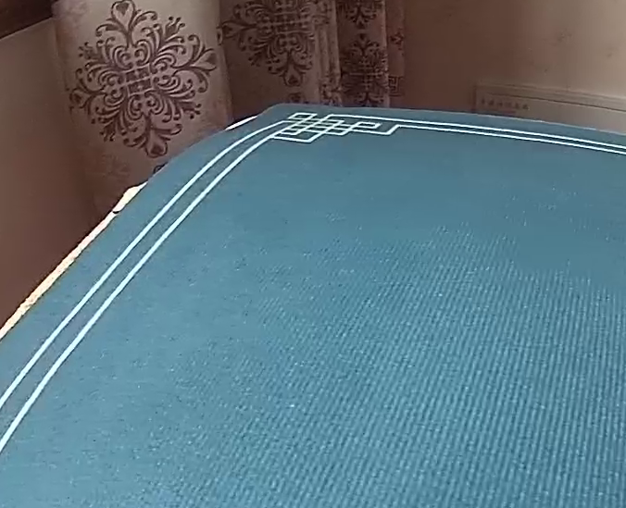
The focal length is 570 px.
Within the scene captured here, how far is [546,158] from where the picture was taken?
324mm

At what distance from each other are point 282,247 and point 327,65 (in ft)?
2.099

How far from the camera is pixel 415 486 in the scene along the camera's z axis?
15.3cm

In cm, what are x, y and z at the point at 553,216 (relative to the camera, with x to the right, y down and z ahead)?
(11.7, -2.2, 26.5)

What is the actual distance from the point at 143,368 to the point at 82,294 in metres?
0.070

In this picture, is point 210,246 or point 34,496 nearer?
point 34,496

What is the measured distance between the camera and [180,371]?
0.206 m

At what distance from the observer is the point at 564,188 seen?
28.9cm

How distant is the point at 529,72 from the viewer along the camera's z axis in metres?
1.209

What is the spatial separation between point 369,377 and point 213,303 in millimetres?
78

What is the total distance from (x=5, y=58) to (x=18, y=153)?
88 millimetres

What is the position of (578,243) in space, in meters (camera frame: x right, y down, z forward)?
(0.121, -0.008, 0.243)

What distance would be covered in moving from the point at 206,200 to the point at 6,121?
27.9 centimetres

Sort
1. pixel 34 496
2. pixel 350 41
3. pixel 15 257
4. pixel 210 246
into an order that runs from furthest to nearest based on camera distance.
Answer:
pixel 350 41, pixel 15 257, pixel 210 246, pixel 34 496

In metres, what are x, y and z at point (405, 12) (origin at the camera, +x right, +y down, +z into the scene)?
(0.185, -0.575, 1.246)

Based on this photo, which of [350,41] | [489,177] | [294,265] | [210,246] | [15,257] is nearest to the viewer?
[294,265]

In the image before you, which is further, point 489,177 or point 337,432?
point 489,177

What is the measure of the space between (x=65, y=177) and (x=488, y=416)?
19.00 inches

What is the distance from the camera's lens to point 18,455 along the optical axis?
0.607 feet

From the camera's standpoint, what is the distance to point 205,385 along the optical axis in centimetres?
19.9

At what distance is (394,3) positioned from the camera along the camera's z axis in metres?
1.182

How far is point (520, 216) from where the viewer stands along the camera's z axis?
10.52 inches

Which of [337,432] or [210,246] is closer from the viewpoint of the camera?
[337,432]
